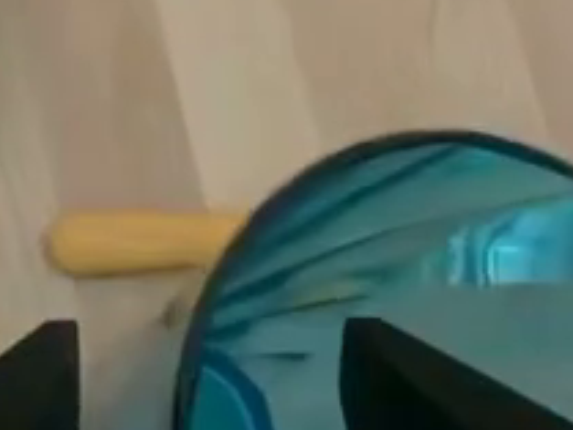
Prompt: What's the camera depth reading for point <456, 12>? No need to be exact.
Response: That's 35 centimeters.

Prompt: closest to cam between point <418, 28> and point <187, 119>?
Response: That's point <187, 119>.

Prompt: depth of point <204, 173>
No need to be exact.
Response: Depth: 29 centimeters.

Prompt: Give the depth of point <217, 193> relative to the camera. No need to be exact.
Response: Around 29 centimeters.

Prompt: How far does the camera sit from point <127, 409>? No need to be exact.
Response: 26 centimeters, roughly.

